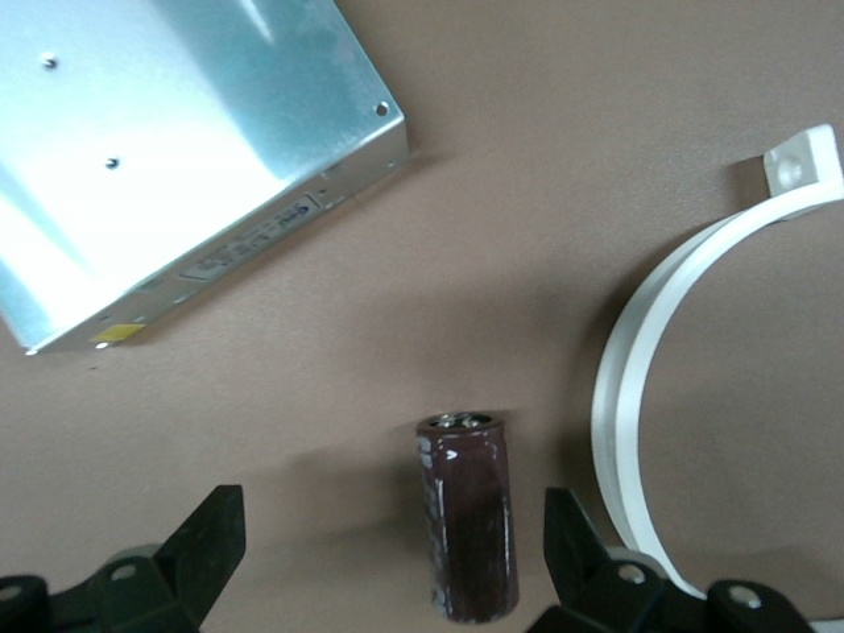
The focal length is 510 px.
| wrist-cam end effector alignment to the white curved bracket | 134 mm right / 112 mm up |
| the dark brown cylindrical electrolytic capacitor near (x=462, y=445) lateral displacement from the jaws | 22 mm right |
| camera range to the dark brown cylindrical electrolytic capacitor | 162 mm |
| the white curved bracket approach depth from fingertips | 13 mm |
